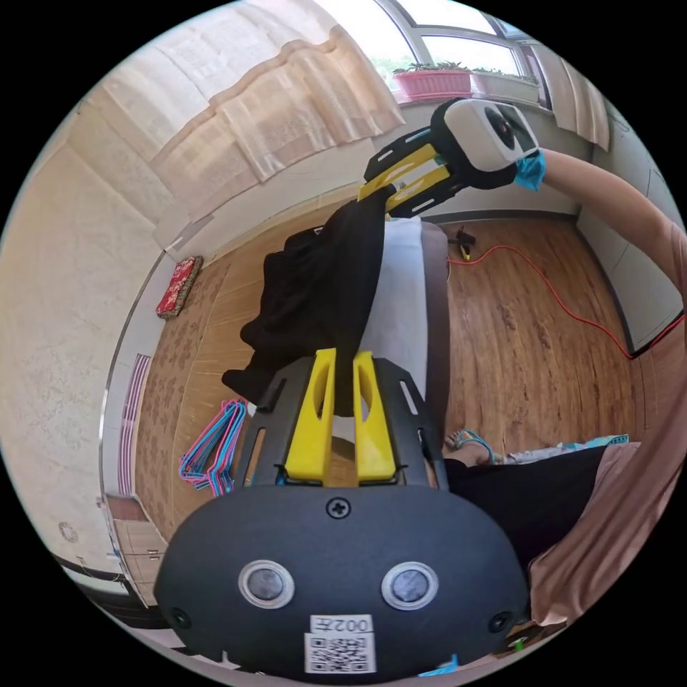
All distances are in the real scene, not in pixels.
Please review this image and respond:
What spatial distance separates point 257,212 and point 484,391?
147.3cm

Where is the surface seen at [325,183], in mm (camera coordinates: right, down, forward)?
(-104, -810, 798)

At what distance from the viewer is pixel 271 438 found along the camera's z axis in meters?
0.069

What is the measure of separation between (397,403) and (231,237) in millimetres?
1492

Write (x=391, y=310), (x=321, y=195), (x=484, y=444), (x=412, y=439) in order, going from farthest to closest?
(x=321, y=195) > (x=484, y=444) > (x=391, y=310) > (x=412, y=439)

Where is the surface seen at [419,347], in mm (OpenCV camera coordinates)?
(72, -1, 191)

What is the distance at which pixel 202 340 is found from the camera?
2.682 feet

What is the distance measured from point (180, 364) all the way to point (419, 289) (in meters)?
1.160

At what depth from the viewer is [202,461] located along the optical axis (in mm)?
508

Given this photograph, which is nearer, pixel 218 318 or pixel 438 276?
pixel 438 276

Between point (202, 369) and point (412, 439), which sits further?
point (202, 369)

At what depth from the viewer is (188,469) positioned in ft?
1.573

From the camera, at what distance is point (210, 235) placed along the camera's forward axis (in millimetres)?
1080

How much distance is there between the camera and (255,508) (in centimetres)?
4.3

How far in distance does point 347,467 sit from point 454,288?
3.130 ft

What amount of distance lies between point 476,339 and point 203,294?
148.4cm

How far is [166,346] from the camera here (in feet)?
3.466

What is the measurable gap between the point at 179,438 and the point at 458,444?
116.4cm

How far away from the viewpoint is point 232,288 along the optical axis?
2.815 ft

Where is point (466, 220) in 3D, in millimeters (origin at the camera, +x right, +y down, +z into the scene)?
(776, -831, 1020)

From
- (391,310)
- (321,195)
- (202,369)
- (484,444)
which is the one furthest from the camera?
(321,195)

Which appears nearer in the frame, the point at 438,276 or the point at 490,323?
the point at 438,276

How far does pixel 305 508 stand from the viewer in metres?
0.045
